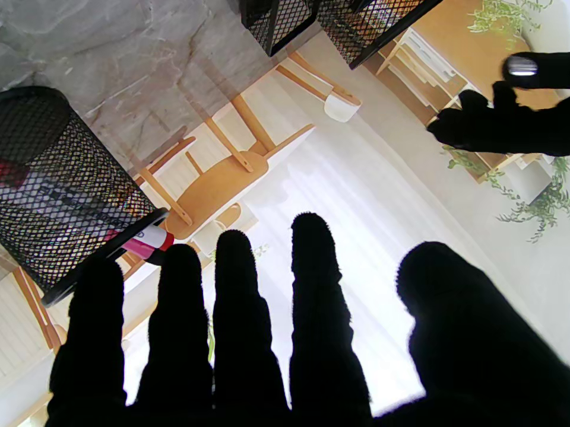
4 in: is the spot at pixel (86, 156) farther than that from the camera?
Yes
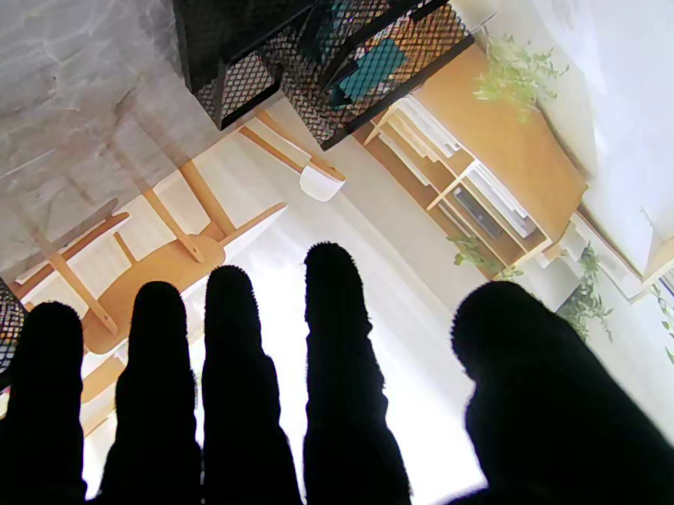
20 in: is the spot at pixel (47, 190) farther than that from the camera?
No
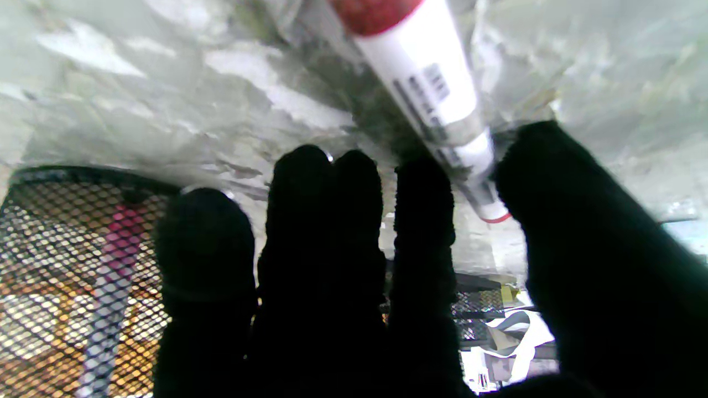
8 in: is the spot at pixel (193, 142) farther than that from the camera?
No
